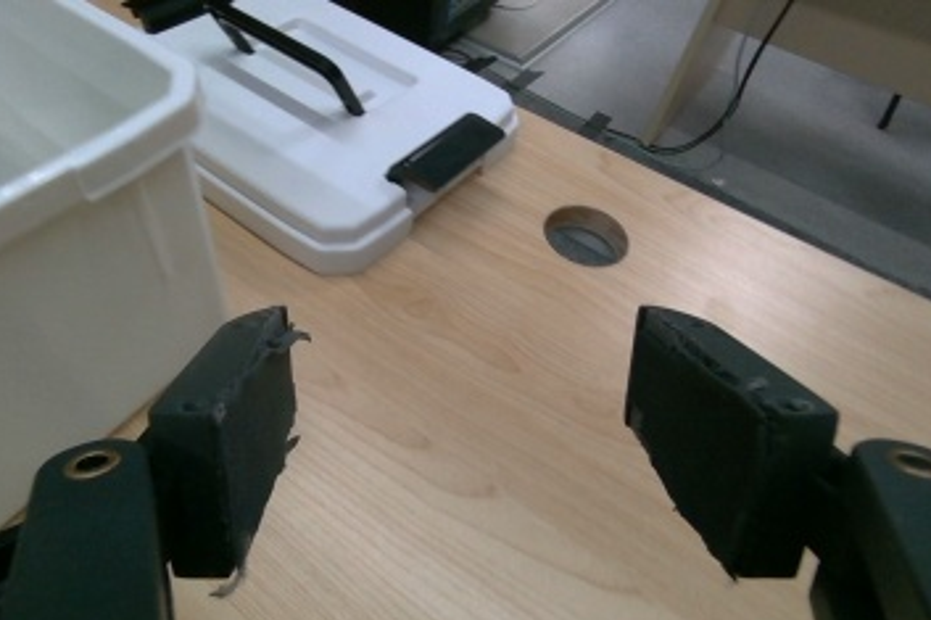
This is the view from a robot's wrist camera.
> Image-space vertical direction of the lid relative to the grommet: up or down? Format: JSON
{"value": "up"}
> In terms of width, is the grommet smaller than 0.073 m? Format: JSON
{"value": true}
> In terms of the image's left and right, which way does the lid go to reach the grommet? Format: JSON
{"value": "right"}
